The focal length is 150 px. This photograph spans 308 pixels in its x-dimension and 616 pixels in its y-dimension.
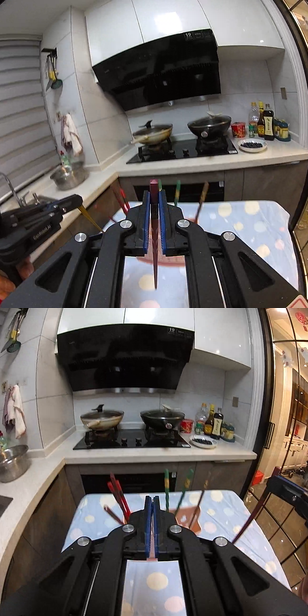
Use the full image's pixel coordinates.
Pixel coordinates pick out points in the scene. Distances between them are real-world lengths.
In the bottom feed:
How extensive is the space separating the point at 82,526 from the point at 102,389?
1050 mm

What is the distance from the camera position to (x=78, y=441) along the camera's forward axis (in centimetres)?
92.0

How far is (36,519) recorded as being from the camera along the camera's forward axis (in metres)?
0.412

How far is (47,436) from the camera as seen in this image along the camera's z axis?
2.378ft

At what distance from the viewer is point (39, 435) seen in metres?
0.640

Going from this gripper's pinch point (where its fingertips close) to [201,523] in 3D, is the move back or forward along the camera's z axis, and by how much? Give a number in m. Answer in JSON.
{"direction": "forward", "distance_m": 0.329}

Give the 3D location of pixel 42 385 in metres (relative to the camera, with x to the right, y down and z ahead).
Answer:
(-0.646, -0.444, 0.575)

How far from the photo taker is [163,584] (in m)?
0.268

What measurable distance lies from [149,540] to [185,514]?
305mm

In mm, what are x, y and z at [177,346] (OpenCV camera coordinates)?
(151, -734, 705)

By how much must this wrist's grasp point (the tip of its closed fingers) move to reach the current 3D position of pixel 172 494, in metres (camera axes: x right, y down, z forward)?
(0.074, 0.092, 0.426)

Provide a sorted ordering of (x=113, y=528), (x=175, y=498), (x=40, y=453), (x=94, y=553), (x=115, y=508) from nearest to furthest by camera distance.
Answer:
(x=94, y=553)
(x=113, y=528)
(x=115, y=508)
(x=175, y=498)
(x=40, y=453)

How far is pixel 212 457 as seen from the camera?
857 millimetres

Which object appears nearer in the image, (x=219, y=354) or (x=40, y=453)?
(x=40, y=453)

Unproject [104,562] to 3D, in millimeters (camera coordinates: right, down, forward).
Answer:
(-22, 46, 52)

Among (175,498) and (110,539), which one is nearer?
(110,539)

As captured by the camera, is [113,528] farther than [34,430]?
No

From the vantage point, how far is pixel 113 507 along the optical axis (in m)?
0.495

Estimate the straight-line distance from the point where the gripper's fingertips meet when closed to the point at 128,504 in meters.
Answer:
0.411

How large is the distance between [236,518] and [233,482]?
619mm

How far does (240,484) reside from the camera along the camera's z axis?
3.409 ft

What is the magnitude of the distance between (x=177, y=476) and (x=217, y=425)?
0.567 meters

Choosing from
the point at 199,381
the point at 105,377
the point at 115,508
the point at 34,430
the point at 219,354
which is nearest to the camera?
the point at 115,508

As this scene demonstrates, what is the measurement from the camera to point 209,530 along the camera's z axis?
432 millimetres

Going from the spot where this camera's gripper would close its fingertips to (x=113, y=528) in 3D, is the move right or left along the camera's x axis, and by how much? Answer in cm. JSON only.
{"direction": "left", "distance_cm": 12.9}

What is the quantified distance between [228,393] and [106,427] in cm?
115.4

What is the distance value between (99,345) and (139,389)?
516mm
